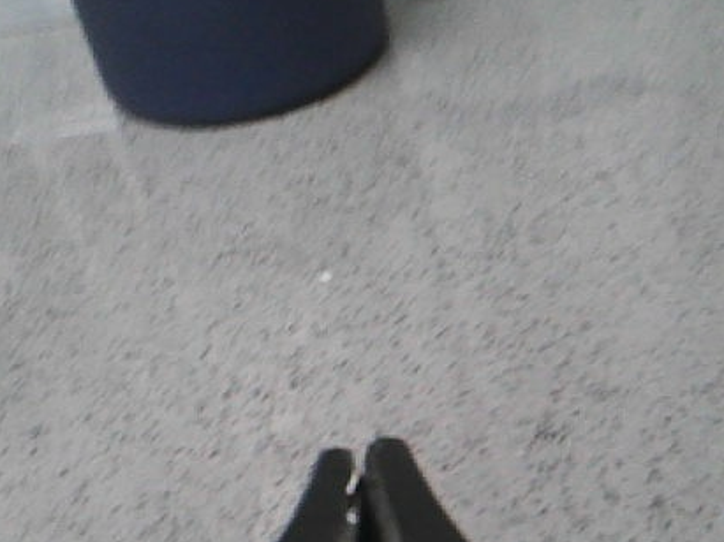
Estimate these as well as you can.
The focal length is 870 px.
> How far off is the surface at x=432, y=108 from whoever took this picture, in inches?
17.3 inches.
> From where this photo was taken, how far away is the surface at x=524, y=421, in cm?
27.6 centimeters.
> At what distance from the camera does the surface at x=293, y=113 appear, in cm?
45.8 centimeters.
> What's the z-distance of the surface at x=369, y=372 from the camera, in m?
0.307 meters.
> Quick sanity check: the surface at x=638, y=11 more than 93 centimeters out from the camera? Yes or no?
No.
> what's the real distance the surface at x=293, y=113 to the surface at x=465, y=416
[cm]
22.9 centimeters.
